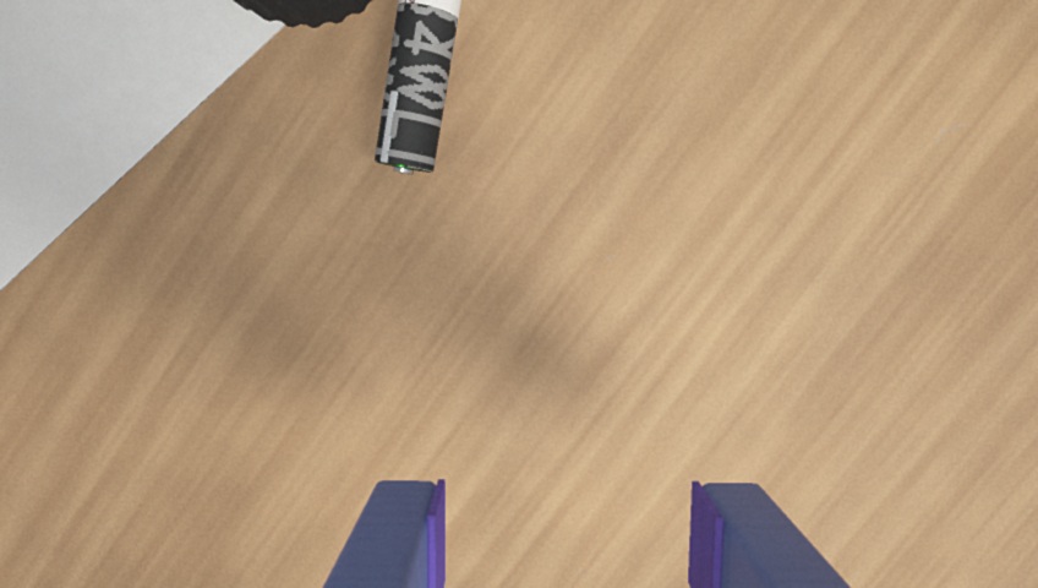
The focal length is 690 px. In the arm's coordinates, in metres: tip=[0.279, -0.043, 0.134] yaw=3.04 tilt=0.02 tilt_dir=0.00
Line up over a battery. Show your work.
Battery: pixel (416, 85)
Where the gripper would land: (556, 438)
Offset right in the image ≈ -0.034 m
Offset up in the image ≈ 0.087 m
Image right, in the arm's axes = (cos(yaw), sin(yaw)) = (cos(3.04), sin(3.04)) = (-0.995, 0.101)
Image up, in the arm's axes = (-sin(yaw), cos(yaw)) = (-0.101, -0.995)
Move = offset right * image right + offset up * image up = -0.034 * (-0.995, 0.101) + 0.087 * (-0.101, -0.995) = (0.025, -0.090) m
Target = tip + move = (0.279, -0.043) + (0.025, -0.090) = (0.304, -0.133) m
Distance to move = sqrt(0.025^2 + (-0.090)^2) = 0.093 m
Lined up to begin with (within 0.02 m)? 0.093 >= 0.02, so no
